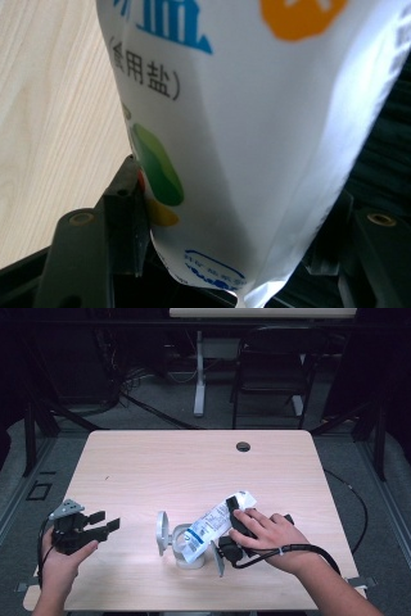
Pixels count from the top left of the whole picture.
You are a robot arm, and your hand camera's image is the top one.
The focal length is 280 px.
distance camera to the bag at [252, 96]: 5 centimeters
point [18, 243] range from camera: 24 centimeters
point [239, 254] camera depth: 7 centimeters
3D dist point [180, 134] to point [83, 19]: 19 centimeters
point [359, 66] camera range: 4 centimeters
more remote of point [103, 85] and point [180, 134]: point [103, 85]
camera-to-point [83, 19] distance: 20 centimeters
